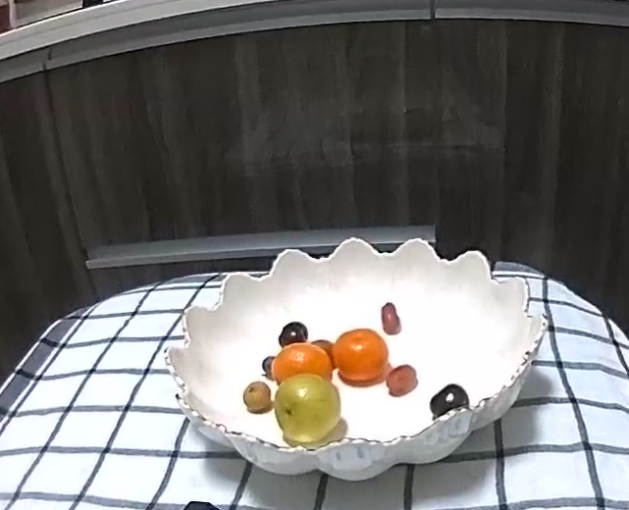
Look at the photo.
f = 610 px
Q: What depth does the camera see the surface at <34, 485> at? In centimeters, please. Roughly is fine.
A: It's 41 centimeters away.
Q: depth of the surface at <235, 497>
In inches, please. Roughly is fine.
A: I'd say 15 inches.
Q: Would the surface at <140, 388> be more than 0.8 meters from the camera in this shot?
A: No
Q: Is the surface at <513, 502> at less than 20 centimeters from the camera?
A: No
